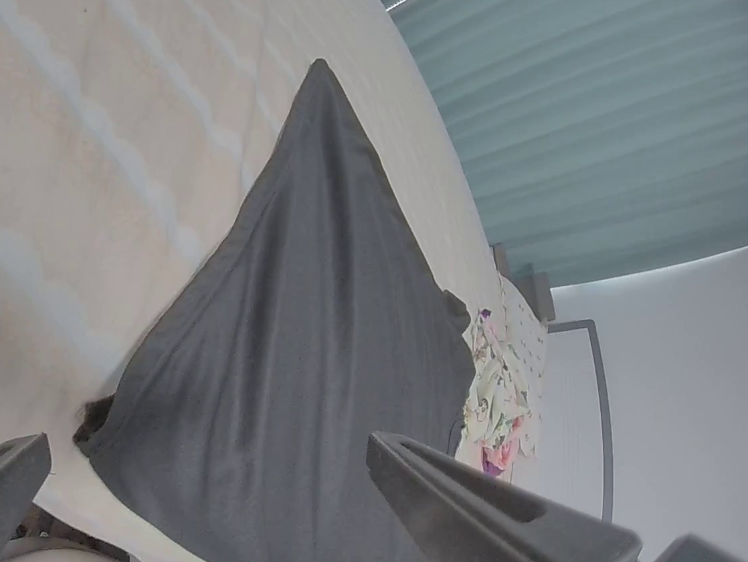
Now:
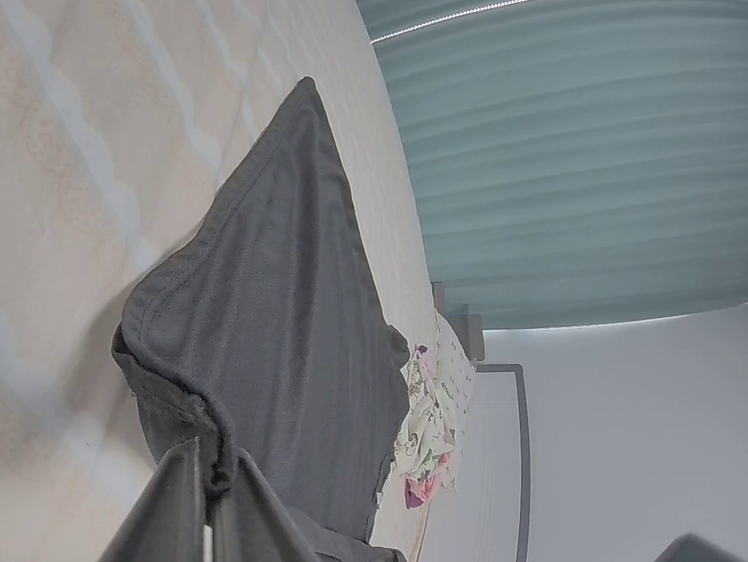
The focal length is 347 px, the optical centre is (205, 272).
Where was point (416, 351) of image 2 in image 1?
[479, 315]
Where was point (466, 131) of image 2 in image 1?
[500, 83]
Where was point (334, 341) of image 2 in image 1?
[381, 306]
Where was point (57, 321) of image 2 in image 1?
[117, 297]
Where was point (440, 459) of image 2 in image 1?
[514, 423]
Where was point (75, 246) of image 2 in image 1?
[125, 236]
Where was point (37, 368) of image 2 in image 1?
[105, 336]
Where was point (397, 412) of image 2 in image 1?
[463, 378]
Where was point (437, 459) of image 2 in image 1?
[512, 423]
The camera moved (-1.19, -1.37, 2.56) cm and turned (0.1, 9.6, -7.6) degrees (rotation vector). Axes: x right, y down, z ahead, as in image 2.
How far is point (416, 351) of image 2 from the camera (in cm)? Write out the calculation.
Match in image 1: (479, 315)
Lens distortion: too large to triangulate
Depth ≈ 83.0 cm
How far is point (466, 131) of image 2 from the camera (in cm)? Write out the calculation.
Match in image 1: (500, 83)
Lens distortion: too large to triangulate
Depth ≈ 126.5 cm
